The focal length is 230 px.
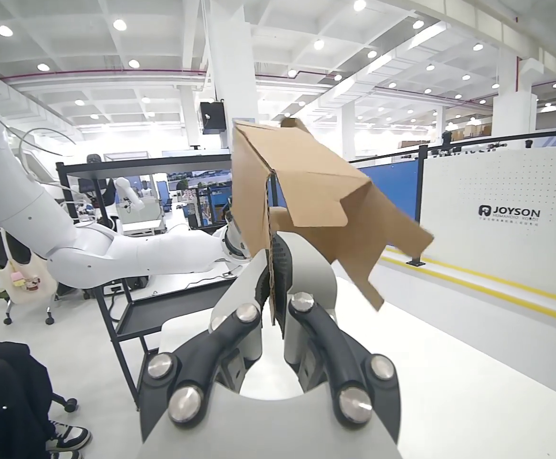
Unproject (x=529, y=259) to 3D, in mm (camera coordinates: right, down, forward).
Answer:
(1638, 196, 1369)

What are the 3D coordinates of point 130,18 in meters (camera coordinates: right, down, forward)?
(-2.366, -3.379, 3.483)

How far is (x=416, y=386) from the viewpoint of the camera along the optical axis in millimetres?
361

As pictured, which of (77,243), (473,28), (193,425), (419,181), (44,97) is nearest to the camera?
(193,425)

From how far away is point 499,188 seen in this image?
1.447m

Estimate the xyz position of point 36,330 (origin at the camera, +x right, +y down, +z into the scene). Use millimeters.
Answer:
(-1668, 696, 1482)

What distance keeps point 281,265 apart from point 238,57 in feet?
14.897

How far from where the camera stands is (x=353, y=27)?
4.214 m

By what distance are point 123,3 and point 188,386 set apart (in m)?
5.195

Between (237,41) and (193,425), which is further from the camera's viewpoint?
(237,41)

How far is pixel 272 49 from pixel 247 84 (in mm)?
1876

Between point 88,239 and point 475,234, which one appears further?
point 475,234

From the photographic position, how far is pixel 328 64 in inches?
206.47

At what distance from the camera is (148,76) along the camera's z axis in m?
4.498

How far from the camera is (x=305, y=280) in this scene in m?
0.091

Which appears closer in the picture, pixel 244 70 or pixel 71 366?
pixel 71 366

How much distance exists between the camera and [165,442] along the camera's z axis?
0.050 m

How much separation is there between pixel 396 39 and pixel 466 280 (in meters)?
5.135

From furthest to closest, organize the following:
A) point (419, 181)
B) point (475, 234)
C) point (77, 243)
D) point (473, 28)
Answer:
point (473, 28), point (419, 181), point (475, 234), point (77, 243)

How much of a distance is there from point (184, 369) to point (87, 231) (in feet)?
1.696

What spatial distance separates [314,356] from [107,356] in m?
1.653

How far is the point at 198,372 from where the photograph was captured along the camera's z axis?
0.063 m

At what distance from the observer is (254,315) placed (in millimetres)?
78
